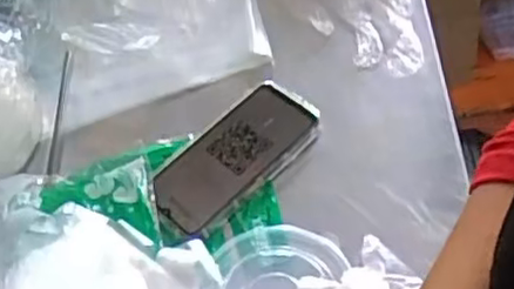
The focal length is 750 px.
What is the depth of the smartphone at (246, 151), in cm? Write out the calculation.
Opposite edges: (160, 222), (305, 101)
Physical span parallel to the image plane ≈ 16.8 cm
Apparent span = √((305 - 160)² + (222 - 101)²) = 189 px
Depth = focal length × physical span / apparent span = 750 × 16.8 / 189 = 66.7 cm
